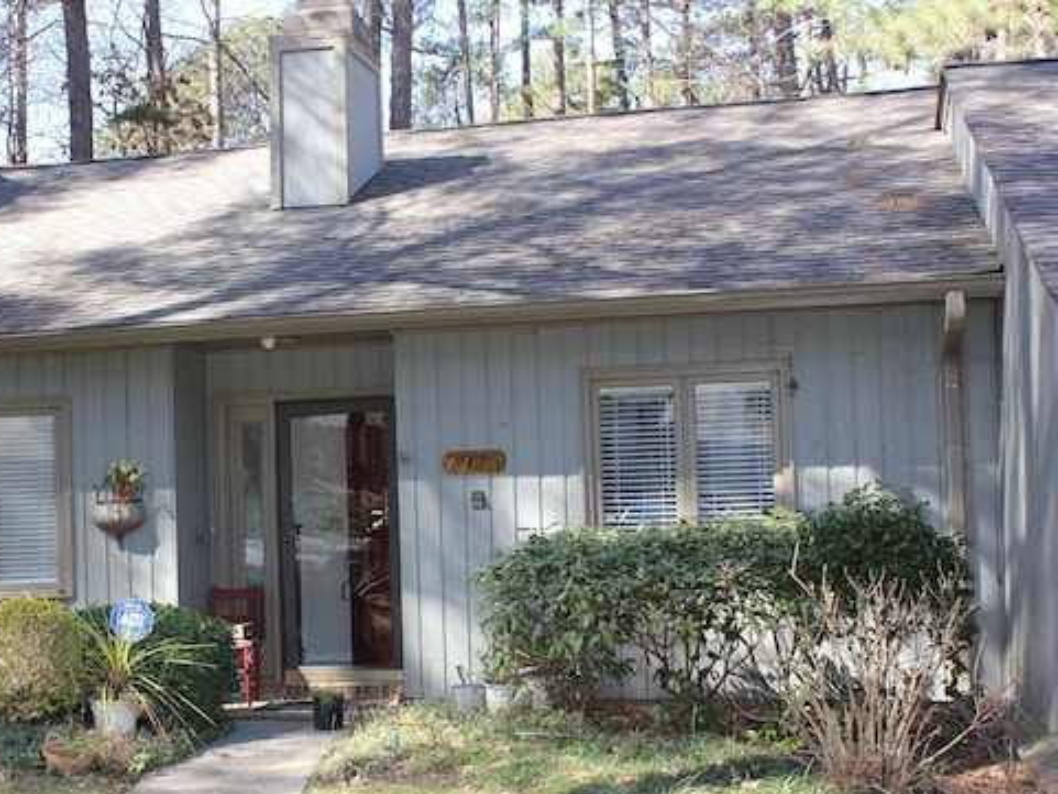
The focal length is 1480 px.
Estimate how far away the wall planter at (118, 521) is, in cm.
1007.8
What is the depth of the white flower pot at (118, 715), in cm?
833.6
